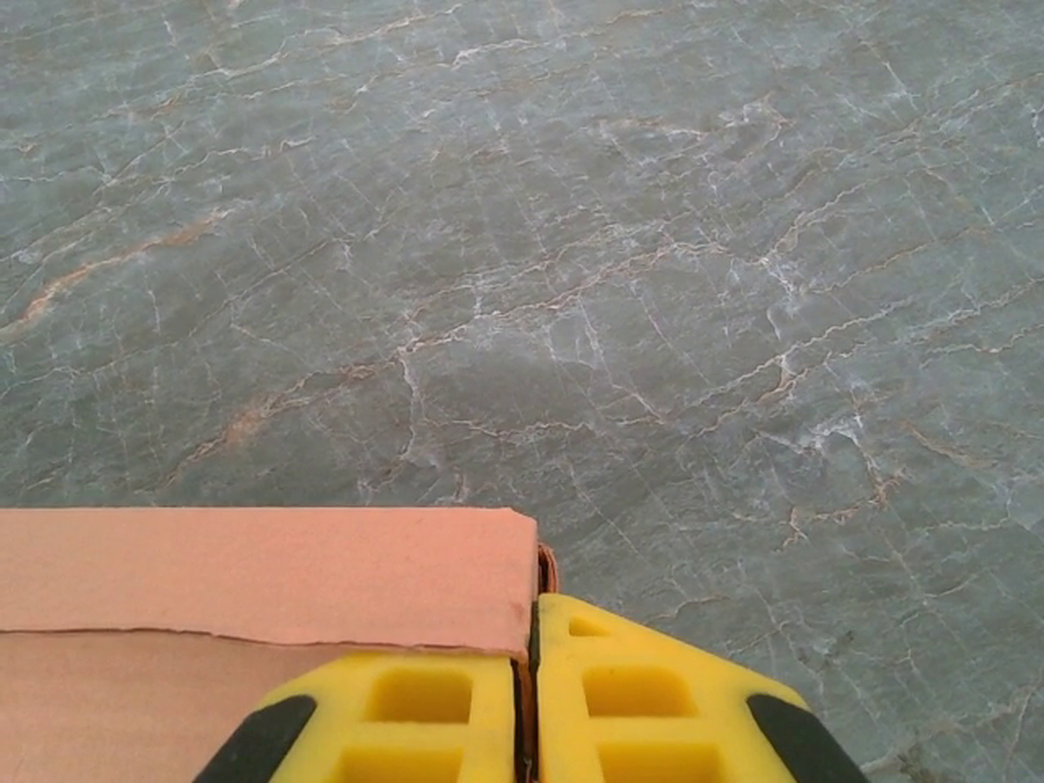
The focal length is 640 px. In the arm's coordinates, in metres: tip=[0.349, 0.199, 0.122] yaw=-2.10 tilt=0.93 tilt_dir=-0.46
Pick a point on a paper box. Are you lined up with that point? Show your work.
Paper box: at (261, 579)
Going straight down, the gripper lands at: (561, 668)
Gap right in the image ~ -0.039 m
Gap up in the image ~ 0.006 m
Image right, in the arm's axes = (cos(yaw), sin(yaw)) = (cos(-2.10), sin(-2.10)) = (-0.505, -0.863)
Image up, in the arm's axes = (-sin(yaw), cos(yaw)) = (0.863, -0.505)
Move = gap right * image right + gap up * image up = -0.039 * (-0.505, -0.863) + 0.006 * (0.863, -0.505) = (0.025, 0.031) m
Target = tip + move = (0.349, 0.199) + (0.025, 0.031) = (0.374, 0.230) m
Distance to move = sqrt(0.025**2 + 0.031**2) = 0.040 m
Lined up (within 0.02 m)? 0.040 >= 0.02, so no
